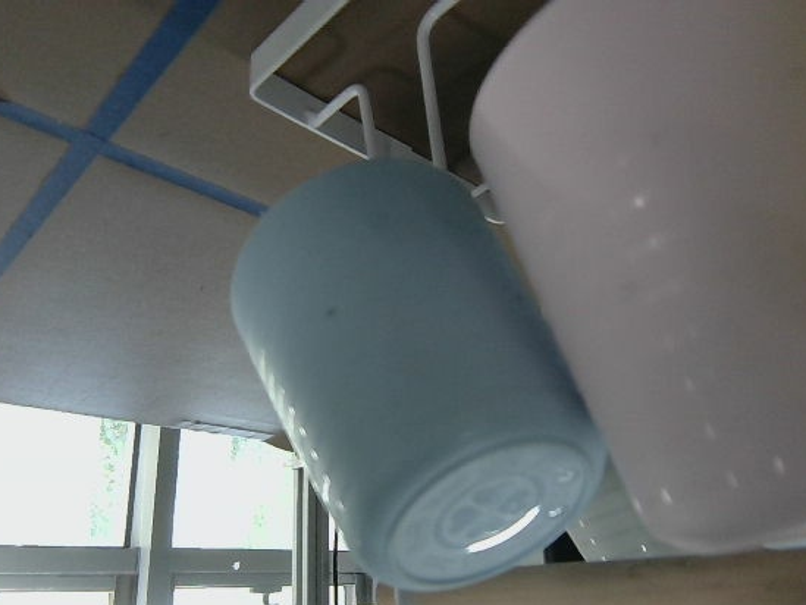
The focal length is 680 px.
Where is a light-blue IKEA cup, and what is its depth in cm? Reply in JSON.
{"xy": [413, 373], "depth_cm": 13.5}
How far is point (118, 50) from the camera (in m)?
0.218
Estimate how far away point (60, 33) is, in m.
0.210
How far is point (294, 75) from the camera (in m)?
0.231
